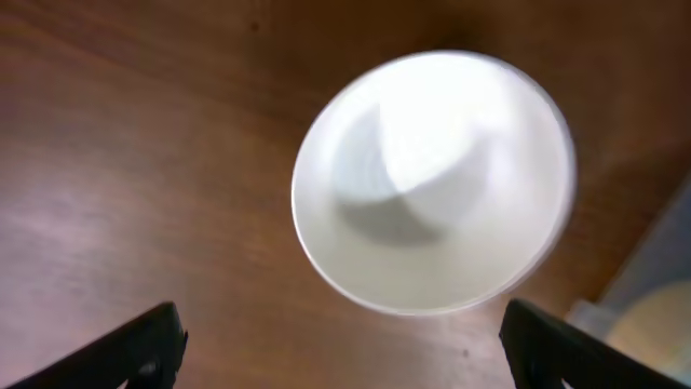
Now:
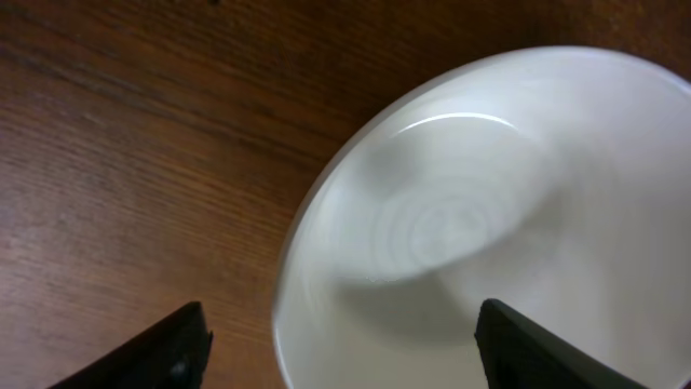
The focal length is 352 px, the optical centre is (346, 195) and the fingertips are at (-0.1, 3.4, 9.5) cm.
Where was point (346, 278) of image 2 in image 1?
[344, 201]
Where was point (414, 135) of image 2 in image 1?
[382, 104]
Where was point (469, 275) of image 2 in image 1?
[427, 198]
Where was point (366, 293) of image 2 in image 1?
[358, 210]
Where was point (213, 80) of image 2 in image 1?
[252, 77]
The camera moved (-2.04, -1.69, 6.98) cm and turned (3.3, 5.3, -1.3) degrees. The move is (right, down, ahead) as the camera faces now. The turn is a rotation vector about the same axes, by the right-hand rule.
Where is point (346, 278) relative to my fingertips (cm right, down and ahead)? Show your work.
Match in image 1: (344, 201)
Lens distortion: small
With the camera's turn undone = (344, 201) rotated by (-3.3, -5.3, 1.3) degrees = (311, 221)
Shift in y = 221 - 278 = -57 px
Pixels from centre = 221 - 195 = 26 px
Depth = (focal length × move down - pixels from centre × move ahead) / shift = (352 × (-1.69) - 26 × 6.98) / (-57) = (-594.88 - 181.48) / (-57) = -776.36 / (-57) = 13.6 cm
Right of the camera = (x - centre x) × depth / focal length = (346 - 346) × 13.6 / 352 = 0.0 cm
Down from the camera = (y - centre y) × depth / focal length = (278 - 195) × 13.6 / 352 = 3.2 cm
From the fingertips = (right, down, depth) - fingertips = (0.0, 3.2, 13.6) - (-0.1, 3.4, 9.5) = (0.1, -0.2, 4.1) cm
Between the fingers? no
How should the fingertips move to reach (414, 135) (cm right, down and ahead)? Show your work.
Match in image 1: (382, 104)
Lens distortion: small
With the camera's turn undone = (382, 104) rotated by (-3.3, -5.3, 1.3) degrees = (351, 126)
Shift in x = 351 - 414 = -63 px
Pixels from centre = 351 - 346 = 5 px
Depth = (focal length × move right - pixels from centre × move ahead) / shift = (352 × (-2.04) - 5 × 6.98) / (-63) = (-718.08 - 34.9) / (-63) = -752.98 / (-63) = 12.0 cm
Right of the camera = (x - centre x) × depth / focal length = (414 - 346) × 12.0 / 352 = 2.3 cm
Down from the camera = (y - centre y) × depth / focal length = (135 - 195) × 12.0 / 352 = -2.0 cm
From the fingertips = (right, down, depth) - fingertips = (2.3, -2.0, 12.0) - (-0.1, 3.4, 9.5) = (2.4, -5.4, 2.5) cm
Between the fingers? no
